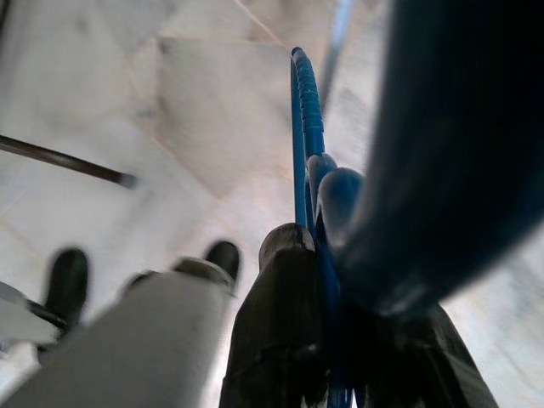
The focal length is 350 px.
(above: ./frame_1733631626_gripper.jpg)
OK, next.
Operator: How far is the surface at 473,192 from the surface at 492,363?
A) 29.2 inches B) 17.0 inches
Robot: A
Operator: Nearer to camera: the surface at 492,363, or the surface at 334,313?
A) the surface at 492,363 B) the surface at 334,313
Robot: B
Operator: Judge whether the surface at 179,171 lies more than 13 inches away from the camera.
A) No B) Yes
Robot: B
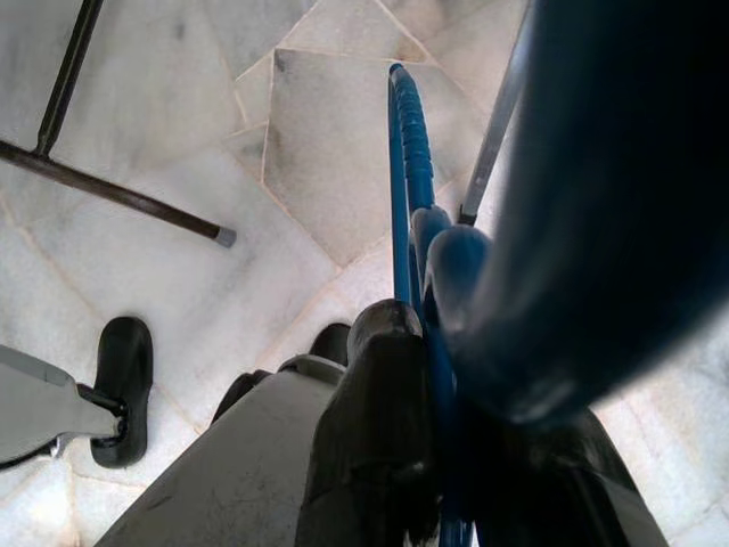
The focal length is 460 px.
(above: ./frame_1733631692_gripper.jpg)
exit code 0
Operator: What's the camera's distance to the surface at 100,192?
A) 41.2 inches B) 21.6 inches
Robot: B
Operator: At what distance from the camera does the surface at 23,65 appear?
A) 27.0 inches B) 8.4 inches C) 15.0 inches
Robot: A
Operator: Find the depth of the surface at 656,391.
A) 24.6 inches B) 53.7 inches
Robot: A
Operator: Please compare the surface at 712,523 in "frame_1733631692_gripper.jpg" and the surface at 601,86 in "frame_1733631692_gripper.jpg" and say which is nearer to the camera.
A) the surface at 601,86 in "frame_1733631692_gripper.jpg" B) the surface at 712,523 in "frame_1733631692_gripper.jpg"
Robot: A
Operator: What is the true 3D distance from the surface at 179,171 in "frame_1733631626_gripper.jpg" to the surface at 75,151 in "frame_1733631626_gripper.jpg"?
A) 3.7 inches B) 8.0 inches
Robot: B
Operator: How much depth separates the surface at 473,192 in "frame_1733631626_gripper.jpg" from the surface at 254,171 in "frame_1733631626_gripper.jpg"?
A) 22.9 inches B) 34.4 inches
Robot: A
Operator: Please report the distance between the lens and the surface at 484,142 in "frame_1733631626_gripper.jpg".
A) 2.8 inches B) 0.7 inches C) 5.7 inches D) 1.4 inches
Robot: A
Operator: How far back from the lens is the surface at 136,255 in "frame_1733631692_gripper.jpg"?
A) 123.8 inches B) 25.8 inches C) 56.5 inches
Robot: B
